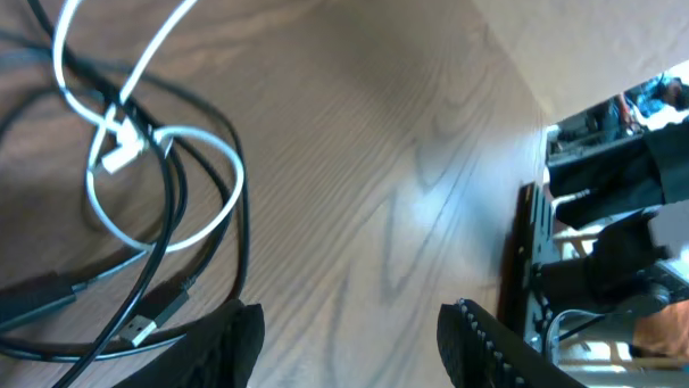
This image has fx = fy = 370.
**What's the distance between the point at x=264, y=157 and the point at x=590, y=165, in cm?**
My estimate is 206.1 cm.

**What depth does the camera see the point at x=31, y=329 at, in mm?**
Maybe 161 mm.

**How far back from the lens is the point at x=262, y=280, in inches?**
Approximately 9.4 in.

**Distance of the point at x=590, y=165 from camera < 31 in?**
No.

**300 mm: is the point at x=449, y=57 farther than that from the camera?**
Yes.

